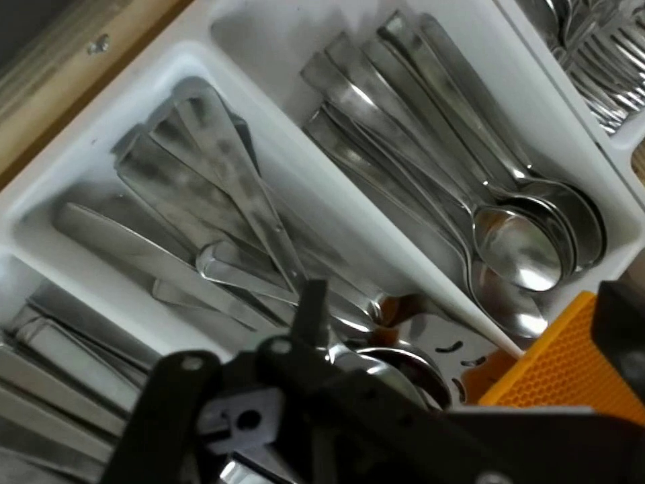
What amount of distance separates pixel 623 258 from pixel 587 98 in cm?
10.5

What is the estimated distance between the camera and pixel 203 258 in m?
0.257

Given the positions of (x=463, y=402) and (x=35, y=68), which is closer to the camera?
(x=35, y=68)

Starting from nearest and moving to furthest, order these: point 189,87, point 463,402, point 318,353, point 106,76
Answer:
point 318,353, point 106,76, point 189,87, point 463,402

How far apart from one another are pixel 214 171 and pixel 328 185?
0.191 ft

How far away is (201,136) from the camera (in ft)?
0.827

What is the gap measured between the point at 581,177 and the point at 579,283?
7.0cm

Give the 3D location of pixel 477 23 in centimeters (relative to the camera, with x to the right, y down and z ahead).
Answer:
(8.3, -11.7, 25.8)

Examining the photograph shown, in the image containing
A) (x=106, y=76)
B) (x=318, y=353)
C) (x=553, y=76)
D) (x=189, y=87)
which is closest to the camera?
(x=318, y=353)

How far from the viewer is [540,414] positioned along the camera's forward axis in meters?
0.092

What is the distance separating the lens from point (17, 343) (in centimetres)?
24.2

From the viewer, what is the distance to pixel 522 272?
0.957 ft

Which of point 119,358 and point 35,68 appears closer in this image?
point 35,68

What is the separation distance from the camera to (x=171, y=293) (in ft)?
0.860

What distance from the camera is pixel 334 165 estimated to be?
10.30 inches

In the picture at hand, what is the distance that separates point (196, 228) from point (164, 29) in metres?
0.093

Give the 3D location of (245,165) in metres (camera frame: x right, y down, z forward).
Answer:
(-0.039, -0.039, 0.257)

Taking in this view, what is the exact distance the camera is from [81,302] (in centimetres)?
24.4

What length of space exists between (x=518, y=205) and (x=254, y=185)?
0.528 feet

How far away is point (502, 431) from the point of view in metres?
0.087

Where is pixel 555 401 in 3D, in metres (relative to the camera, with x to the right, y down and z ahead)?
(0.136, 0.093, 0.276)

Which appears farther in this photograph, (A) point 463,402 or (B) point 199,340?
(A) point 463,402
